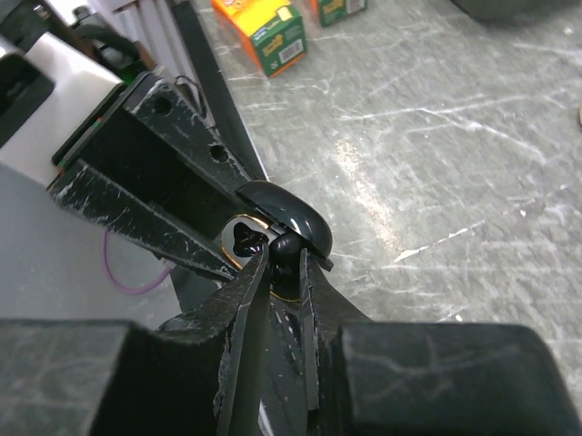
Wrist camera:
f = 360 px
[request] What's the range from the camera to the surface at (24, 134)?
[reply] 14.7 centimetres
[request] Figure out whether the surface at (105, 242) or the surface at (147, 173) is nearer the camera.
[reply] the surface at (147, 173)
[request] Which sits in front relative to the camera, the surface at (439, 328) or the surface at (459, 149)?
[reply] the surface at (439, 328)
